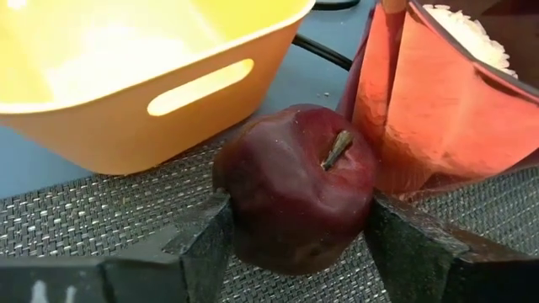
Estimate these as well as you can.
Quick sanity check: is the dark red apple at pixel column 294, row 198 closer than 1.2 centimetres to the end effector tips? No
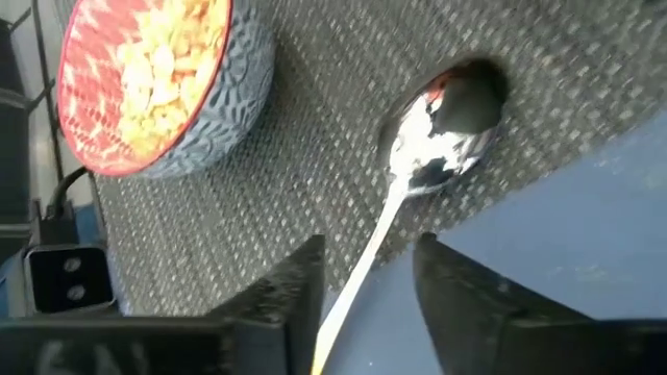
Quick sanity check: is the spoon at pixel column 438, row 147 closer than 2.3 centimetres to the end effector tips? No
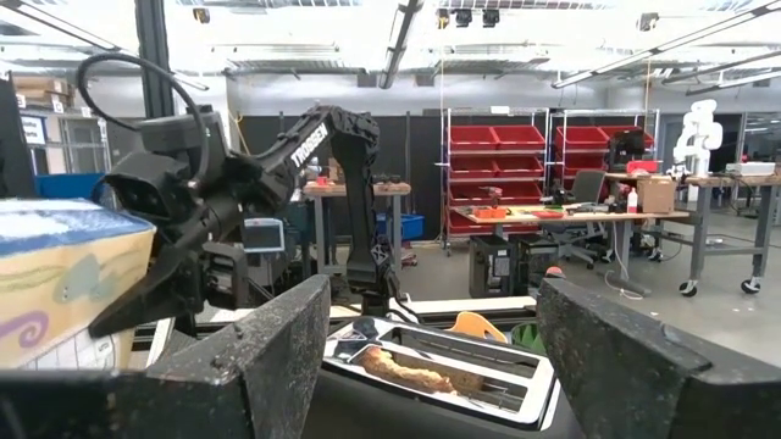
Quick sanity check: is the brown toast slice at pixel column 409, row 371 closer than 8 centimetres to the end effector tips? No
